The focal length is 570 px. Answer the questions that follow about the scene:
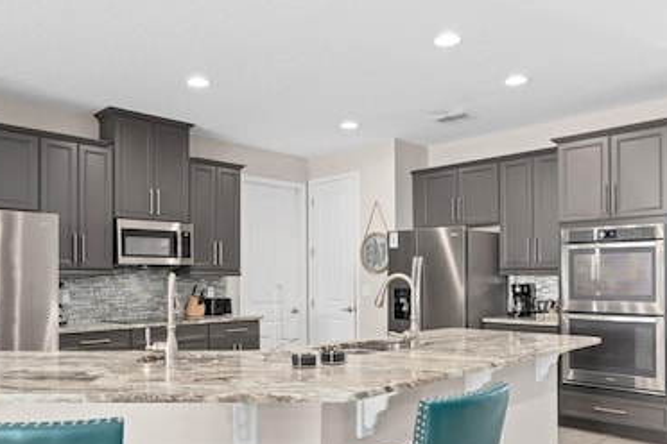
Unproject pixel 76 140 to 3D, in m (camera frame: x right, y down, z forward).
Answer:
(-2.02, -0.63, 4.51)

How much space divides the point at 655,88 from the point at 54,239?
455 cm

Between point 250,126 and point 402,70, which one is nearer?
point 402,70

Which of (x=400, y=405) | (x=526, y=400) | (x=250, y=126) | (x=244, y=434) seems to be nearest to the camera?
(x=244, y=434)

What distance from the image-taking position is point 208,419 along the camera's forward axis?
2.00 m

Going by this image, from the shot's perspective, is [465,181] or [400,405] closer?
[400,405]

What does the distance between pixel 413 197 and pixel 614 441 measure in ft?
9.76

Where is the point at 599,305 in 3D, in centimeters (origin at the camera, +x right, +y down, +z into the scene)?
(205, 65, 442)

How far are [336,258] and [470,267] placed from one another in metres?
1.71

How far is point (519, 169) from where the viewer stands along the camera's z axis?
5.30 meters

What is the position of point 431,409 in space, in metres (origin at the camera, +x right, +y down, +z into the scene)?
(0.28, 0.55, 1.62)

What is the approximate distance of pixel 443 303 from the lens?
17.1ft

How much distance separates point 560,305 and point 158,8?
11.9 ft

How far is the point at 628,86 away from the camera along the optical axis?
442 centimetres

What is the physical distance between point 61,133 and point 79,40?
1.46 metres

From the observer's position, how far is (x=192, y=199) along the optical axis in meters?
5.27

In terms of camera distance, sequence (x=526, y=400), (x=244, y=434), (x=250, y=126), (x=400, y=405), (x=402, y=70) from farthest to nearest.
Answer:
(x=250, y=126) → (x=402, y=70) → (x=526, y=400) → (x=400, y=405) → (x=244, y=434)

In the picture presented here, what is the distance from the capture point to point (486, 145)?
5883 millimetres

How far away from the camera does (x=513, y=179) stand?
5.33 metres

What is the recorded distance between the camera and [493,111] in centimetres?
503

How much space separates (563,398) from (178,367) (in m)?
3.65

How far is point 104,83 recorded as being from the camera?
4.17 m
